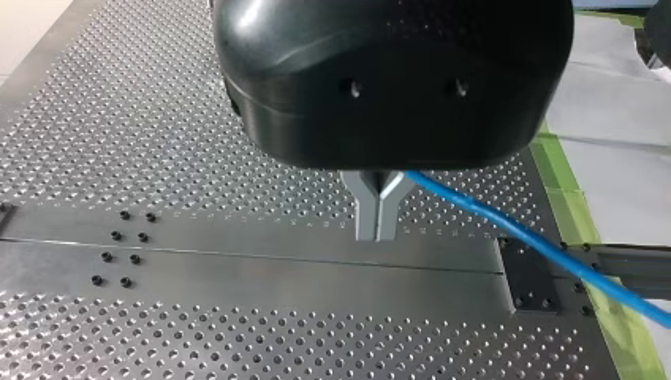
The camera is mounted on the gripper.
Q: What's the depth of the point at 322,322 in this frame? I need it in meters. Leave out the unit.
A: 0.499
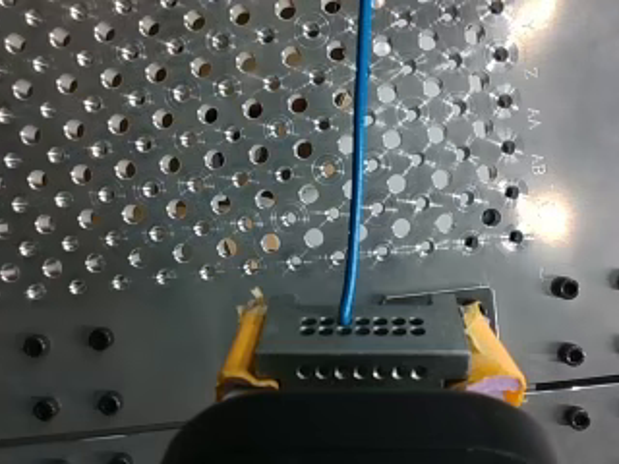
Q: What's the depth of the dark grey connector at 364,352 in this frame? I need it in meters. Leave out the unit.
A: 0.108
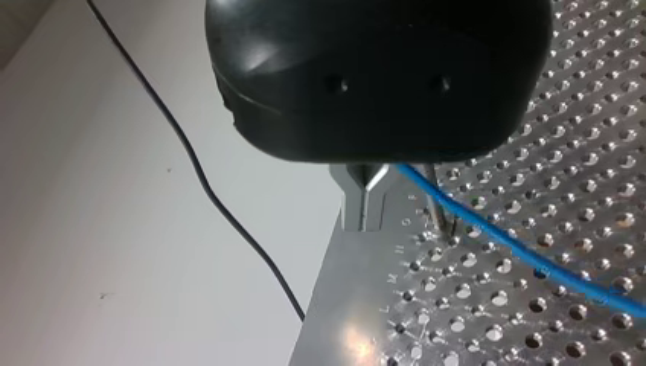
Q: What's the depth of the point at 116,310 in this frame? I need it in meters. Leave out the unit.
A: 1.219
